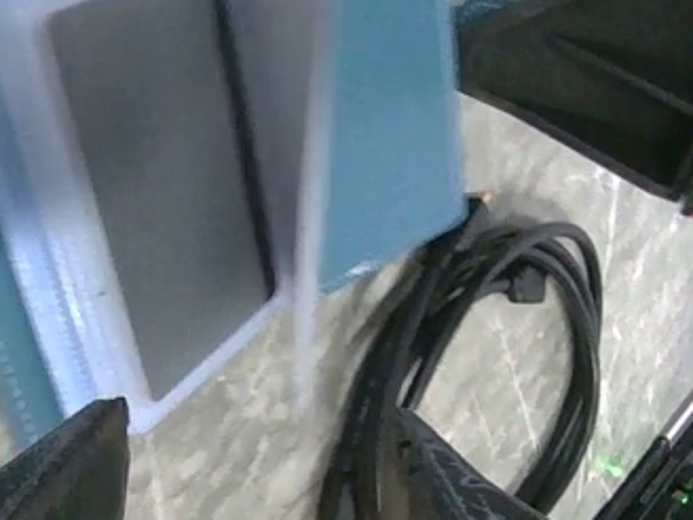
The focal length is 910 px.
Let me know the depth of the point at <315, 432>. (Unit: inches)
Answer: 11.2 inches
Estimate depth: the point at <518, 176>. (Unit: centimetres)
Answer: 33.1 centimetres
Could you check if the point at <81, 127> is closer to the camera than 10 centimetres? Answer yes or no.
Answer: No
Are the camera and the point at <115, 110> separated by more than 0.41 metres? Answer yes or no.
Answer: No
